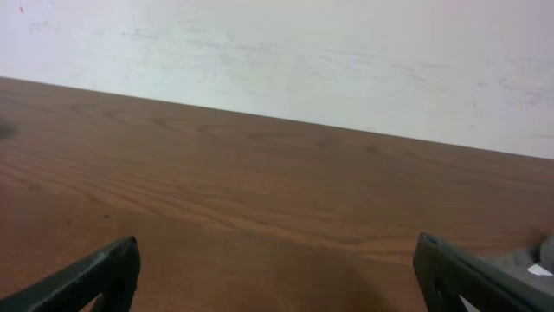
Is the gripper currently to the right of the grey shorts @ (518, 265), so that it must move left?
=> no
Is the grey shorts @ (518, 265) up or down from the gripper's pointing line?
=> down
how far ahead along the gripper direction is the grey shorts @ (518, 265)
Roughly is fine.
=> around 17 cm
